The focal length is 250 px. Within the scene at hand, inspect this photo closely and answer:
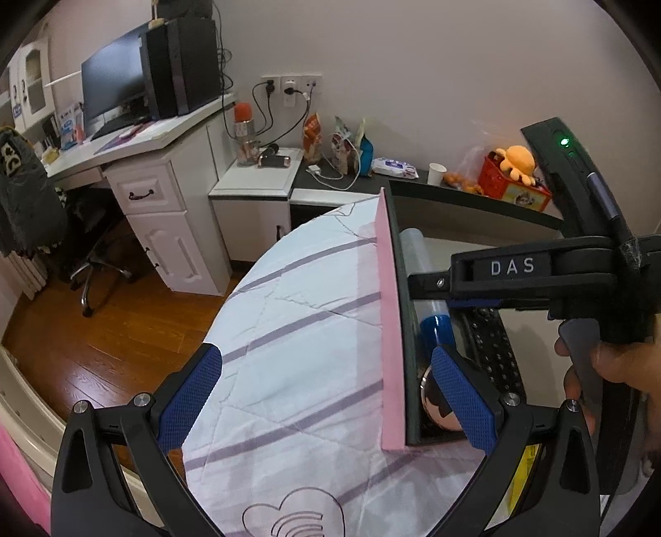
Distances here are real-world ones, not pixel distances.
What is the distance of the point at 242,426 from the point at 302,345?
0.07 m

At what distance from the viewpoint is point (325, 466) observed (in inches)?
4.95

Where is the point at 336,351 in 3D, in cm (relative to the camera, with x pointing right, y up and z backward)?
(0.9, -5.8, -18.1)

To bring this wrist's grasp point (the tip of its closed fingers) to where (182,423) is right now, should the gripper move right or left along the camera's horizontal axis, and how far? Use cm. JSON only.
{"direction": "left", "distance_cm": 4.9}

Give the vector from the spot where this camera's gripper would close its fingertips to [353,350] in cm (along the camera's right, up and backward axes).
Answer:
(2.2, -2.4, -5.1)

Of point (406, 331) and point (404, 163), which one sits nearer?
point (406, 331)

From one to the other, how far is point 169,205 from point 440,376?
0.81 meters

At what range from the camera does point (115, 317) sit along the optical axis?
3.031ft

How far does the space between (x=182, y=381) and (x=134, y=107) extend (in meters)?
1.29

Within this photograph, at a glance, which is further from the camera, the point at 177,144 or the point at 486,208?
the point at 177,144

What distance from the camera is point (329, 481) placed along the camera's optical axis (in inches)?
4.67

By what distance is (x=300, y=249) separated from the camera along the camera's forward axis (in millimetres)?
248

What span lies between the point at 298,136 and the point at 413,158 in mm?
513

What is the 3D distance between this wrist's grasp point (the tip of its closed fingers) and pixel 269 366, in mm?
65

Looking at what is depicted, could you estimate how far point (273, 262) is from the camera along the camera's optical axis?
23.9 centimetres

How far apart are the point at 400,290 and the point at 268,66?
1062 mm

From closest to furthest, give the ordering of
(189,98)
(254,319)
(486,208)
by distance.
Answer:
(254,319) → (486,208) → (189,98)

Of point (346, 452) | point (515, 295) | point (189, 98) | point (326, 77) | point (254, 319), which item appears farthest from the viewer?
point (326, 77)

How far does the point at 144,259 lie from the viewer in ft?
3.81

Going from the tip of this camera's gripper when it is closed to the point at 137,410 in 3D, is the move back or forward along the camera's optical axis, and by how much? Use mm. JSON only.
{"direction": "back", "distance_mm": 75}

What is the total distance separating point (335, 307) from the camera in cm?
20.6

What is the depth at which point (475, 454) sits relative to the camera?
0.12 m

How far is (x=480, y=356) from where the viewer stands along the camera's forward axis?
15.8 centimetres

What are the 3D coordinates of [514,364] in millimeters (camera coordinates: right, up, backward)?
(148, -72, -148)

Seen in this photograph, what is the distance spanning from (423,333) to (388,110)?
0.99m

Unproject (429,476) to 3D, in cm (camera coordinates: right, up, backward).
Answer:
(7.1, -13.8, -11.8)

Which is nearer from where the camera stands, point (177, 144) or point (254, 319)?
point (254, 319)
